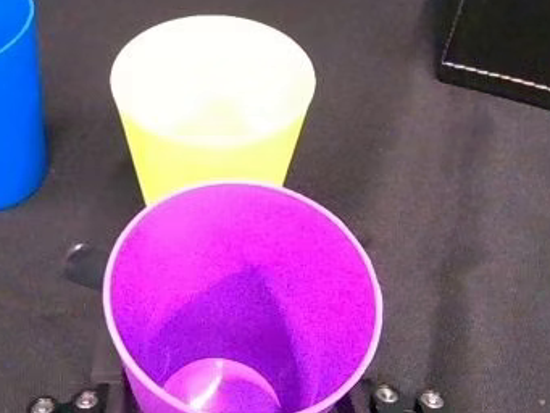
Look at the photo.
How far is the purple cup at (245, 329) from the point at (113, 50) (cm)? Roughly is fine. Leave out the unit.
20

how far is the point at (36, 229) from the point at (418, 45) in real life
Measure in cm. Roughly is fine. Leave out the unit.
22

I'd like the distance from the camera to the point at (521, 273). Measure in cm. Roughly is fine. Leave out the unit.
26

